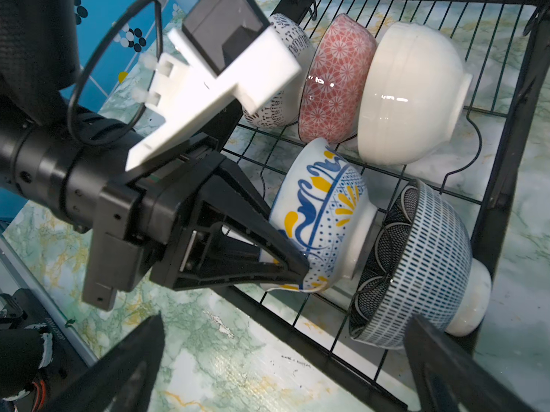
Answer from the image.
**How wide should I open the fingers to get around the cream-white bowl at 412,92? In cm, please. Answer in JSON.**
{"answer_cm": 7.5}

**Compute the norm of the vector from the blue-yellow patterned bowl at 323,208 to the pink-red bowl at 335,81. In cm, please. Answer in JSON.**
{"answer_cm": 10.8}

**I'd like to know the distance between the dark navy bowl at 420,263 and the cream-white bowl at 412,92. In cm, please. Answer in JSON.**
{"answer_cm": 11.6}

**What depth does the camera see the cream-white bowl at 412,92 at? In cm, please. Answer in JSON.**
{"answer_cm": 18.3}

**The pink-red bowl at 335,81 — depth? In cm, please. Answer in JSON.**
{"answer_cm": 20.6}

